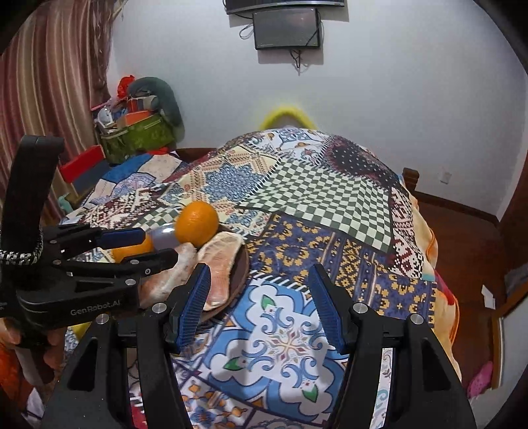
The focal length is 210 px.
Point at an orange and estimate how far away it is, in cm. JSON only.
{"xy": [197, 222], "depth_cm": 24.9}
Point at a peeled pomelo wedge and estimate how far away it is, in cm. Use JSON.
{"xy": [218, 252], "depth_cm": 23.7}
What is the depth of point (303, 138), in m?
0.507
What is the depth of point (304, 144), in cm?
48.8
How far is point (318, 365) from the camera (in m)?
0.142
